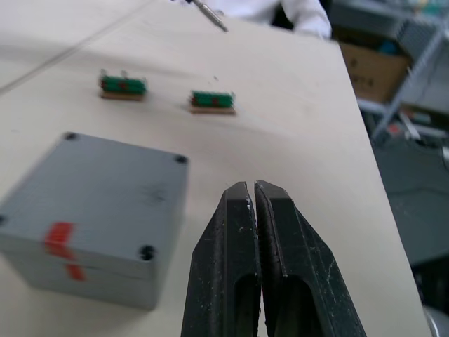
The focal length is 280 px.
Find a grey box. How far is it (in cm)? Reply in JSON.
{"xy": [89, 228], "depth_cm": 12.1}
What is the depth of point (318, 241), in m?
0.069
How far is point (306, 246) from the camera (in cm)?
6.5
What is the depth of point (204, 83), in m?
0.350
